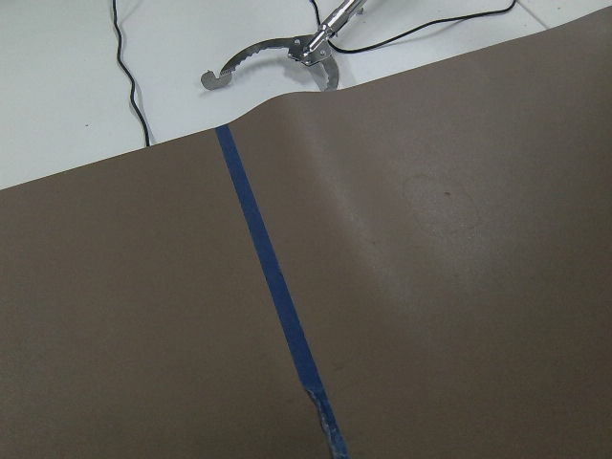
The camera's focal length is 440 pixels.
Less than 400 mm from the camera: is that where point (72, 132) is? No
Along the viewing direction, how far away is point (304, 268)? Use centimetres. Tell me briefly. Point (304, 268) is at a depth of 26.2 cm.
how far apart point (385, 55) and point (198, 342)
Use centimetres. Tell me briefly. The 3D distance between point (385, 55) and point (198, 342) comes to 41.5 cm.
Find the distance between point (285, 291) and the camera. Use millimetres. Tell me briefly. The z-distance from the camera to point (285, 291) is 255 mm.
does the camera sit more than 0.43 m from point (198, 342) No
